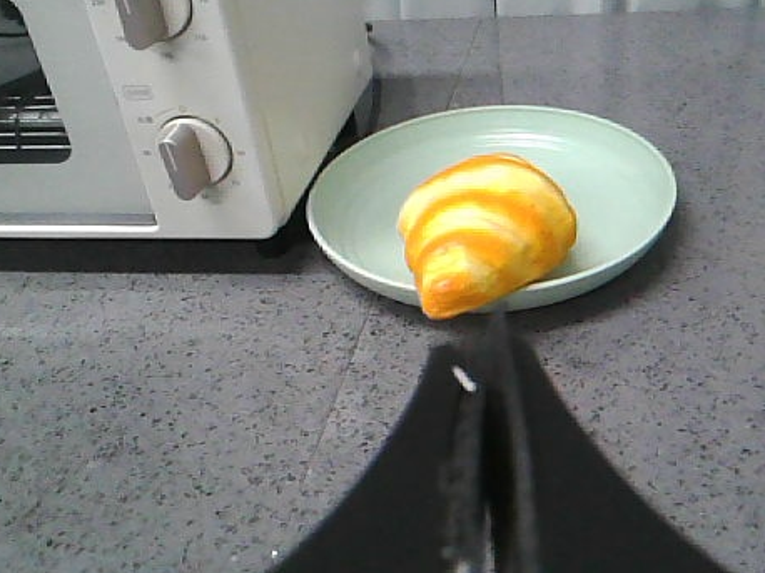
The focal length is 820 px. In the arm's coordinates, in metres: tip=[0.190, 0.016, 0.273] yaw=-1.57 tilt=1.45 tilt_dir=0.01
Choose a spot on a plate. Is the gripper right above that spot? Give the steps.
Plate: pixel (618, 182)
Spot straight below the gripper: below the picture
Offset right in the picture ≈ 0.065 m
Offset up in the picture ≈ 0.327 m
Picture right, in the arm's axes = (cos(yaw), sin(yaw)) = (cos(-1.57), sin(-1.57)) = (0.001, -1.000)
Picture up, in the arm's axes = (-sin(yaw), cos(yaw)) = (1.000, 0.001)
Move = offset right * picture right + offset up * picture up = 0.065 * (0.001, -1.000) + 0.327 * (1.000, 0.001) = (0.327, -0.065) m
New position = tip + move = (0.190, 0.016) + (0.327, -0.065) = (0.517, -0.049) m
Length of the move = sqrt(0.327^2 + (-0.065)^2) = 0.333 m
Lined up (within 0.02 m)? 0.333 >= 0.02, so no
